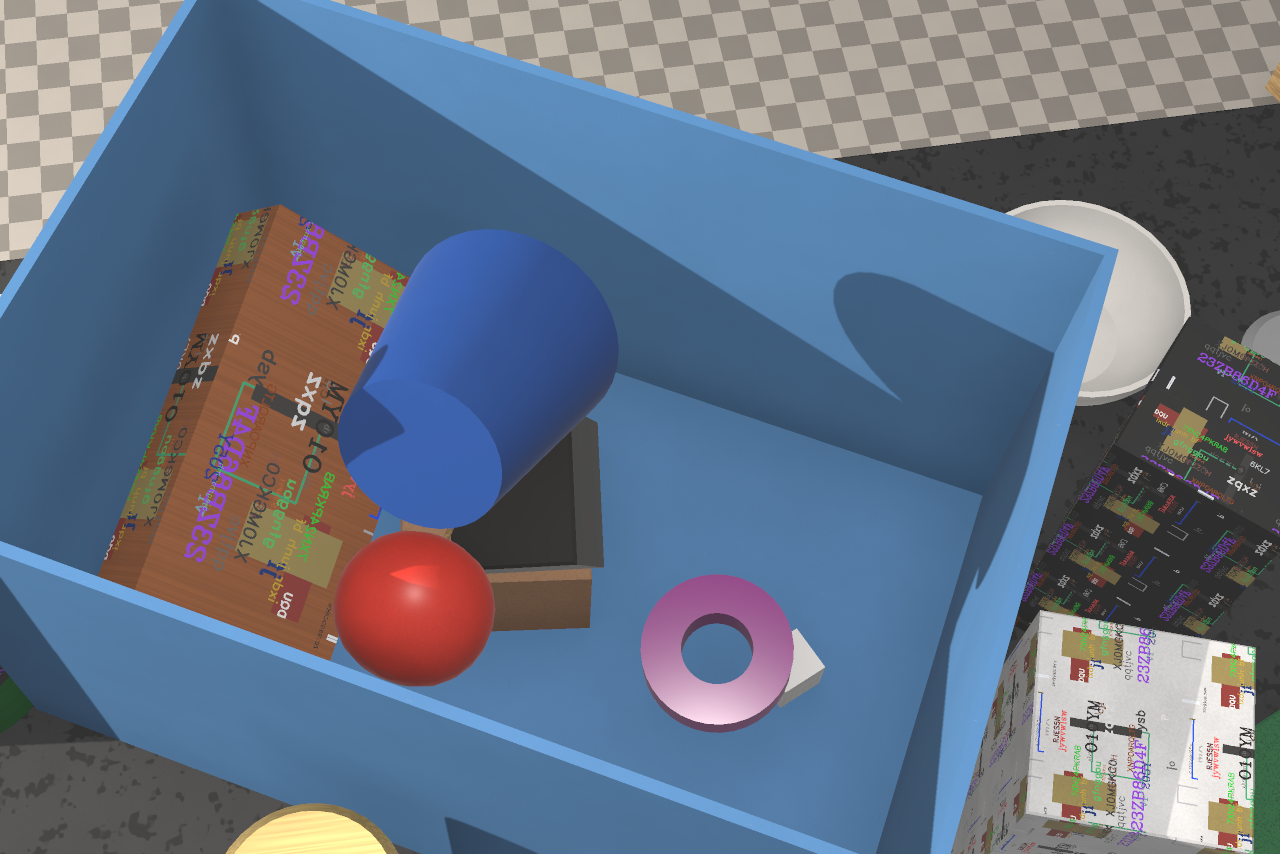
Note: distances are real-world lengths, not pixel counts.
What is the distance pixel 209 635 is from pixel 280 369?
0.181 meters

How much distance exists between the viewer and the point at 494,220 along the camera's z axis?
807mm

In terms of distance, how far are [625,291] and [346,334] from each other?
0.132m

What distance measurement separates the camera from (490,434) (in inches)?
23.99

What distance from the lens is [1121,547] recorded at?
0.731m

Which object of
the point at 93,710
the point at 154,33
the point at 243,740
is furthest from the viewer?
the point at 154,33

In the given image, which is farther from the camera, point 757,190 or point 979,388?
point 979,388

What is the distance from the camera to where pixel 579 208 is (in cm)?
77.4

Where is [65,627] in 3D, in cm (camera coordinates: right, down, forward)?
(-21.2, 7.4, 65.5)

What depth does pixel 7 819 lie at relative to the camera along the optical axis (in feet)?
2.558

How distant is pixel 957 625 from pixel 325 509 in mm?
276

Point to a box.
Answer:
(261, 438)

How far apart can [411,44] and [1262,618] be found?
0.478 m

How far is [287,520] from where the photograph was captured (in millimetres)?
752

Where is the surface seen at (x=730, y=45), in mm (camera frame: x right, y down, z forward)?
(99, -419, 1952)

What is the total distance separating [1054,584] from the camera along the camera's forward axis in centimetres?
78.7

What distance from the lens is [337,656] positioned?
817mm

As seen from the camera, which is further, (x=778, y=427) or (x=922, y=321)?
(x=778, y=427)
